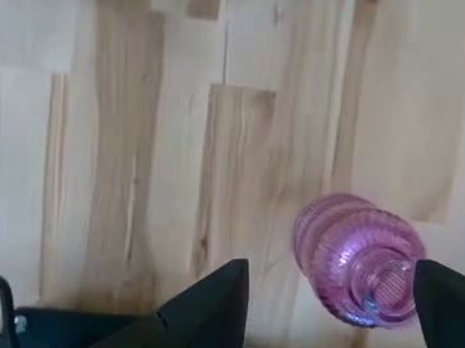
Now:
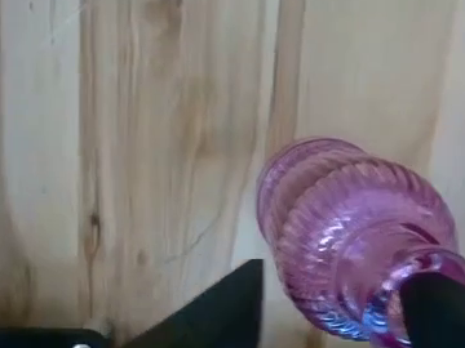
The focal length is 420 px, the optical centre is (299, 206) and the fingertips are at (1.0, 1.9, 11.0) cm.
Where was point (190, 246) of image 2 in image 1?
[270, 264]
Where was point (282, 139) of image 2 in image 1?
[339, 191]
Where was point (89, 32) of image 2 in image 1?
[213, 116]
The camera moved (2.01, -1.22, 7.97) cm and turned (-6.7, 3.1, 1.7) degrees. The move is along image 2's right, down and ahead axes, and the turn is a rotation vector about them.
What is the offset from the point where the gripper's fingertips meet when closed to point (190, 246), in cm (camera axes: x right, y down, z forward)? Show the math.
Same point in image 1: (270, 264)
Lens distortion: small
Corrected for the turn = (270, 264) rotated by (6.7, -3.1, -1.7) degrees = (248, 216)
Shift in x = 248 - 190 = 58 px
Pixels from centre = 248 - 299 = -51 px
Depth = (focal length * move right - pixels from centre * move ahead) / shift = (420 * 2.01 - (-51) * 7.97) / 58 = (844.2 - (-406.47)) / 58 = 1250.67 / 58 = 21.6 cm
Right of the camera = (x - centre x) * depth / focal length = (190 - 299) * 21.6 / 420 = -5.6 cm
Down from the camera = (y - centre y) * depth / focal length = (246 - 206) * 21.6 / 420 = 2.1 cm
Offset = (right, down, depth) - fingertips = (-5.6, 2.1, 21.6) - (1.0, 1.9, 11.0) = (-6.6, 0.2, 10.6) cm
Between the fingers? no
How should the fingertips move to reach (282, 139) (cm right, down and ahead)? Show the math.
Same point in image 1: (339, 191)
Lens distortion: small
Corrected for the turn = (339, 191) rotated by (6.7, -3.1, -1.7) degrees = (315, 141)
Shift in x = 315 - 282 = 33 px
Pixels from centre = 315 - 299 = 16 px
Depth = (focal length * move right - pixels from centre * move ahead) / shift = (420 * 2.01 - 16 * 7.97) / 33 = (844.2 - 127.52) / 33 = 716.68 / 33 = 21.7 cm
Right of the camera = (x - centre x) * depth / focal length = (282 - 299) * 21.7 / 420 = -0.9 cm
Down from the camera = (y - centre y) * depth / focal length = (139 - 206) * 21.7 / 420 = -3.5 cm
Offset = (right, down, depth) - fingertips = (-0.9, -3.5, 21.7) - (1.0, 1.9, 11.0) = (-1.9, -5.4, 10.7) cm
Between the fingers? no
